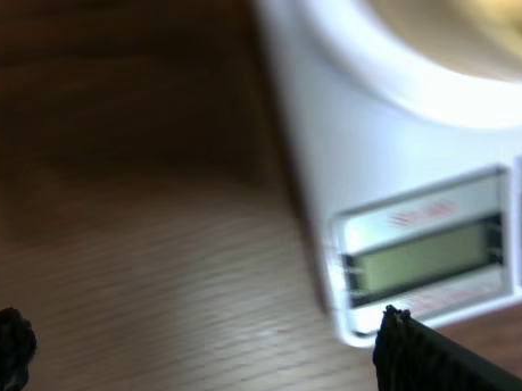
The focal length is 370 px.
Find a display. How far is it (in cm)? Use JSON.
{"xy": [448, 251], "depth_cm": 14.4}
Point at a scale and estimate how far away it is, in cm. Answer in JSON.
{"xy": [428, 146], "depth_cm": 13.2}
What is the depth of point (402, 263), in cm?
14.3
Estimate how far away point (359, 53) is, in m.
0.11
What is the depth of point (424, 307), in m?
0.15
